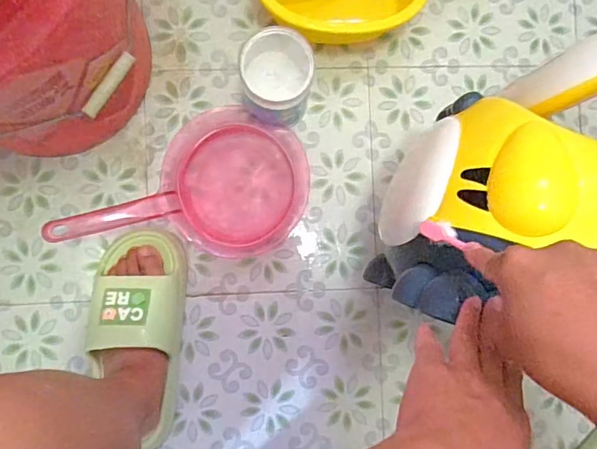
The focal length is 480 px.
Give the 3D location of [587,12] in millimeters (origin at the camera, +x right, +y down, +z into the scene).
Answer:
(421, -308, 702)

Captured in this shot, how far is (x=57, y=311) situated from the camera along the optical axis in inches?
24.20

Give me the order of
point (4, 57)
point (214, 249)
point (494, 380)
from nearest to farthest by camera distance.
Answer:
1. point (494, 380)
2. point (4, 57)
3. point (214, 249)

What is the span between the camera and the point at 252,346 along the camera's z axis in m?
0.628

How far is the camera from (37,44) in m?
0.354

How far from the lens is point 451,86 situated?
2.204 ft

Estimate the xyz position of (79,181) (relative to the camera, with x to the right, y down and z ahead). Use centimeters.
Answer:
(-28.7, -5.6, 63.3)

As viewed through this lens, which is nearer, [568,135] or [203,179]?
[568,135]

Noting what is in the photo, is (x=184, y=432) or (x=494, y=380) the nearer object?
(x=494, y=380)

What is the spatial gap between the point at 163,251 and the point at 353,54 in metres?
0.366

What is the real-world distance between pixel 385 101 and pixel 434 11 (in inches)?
5.83

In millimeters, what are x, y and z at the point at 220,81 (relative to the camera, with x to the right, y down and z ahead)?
(-105, -191, 649)

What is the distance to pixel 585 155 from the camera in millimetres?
365

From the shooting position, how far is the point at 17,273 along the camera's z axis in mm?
612

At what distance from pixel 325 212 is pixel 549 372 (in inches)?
17.34

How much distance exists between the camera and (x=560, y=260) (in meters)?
0.247

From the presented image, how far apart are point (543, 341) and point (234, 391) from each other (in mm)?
476

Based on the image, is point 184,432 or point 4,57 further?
point 184,432

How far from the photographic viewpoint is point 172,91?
644 millimetres

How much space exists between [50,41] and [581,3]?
2.322 feet

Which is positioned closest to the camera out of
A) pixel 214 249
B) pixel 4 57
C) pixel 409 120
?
pixel 4 57

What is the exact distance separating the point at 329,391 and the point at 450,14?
1.788 ft

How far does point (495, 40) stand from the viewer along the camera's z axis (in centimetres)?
68.3
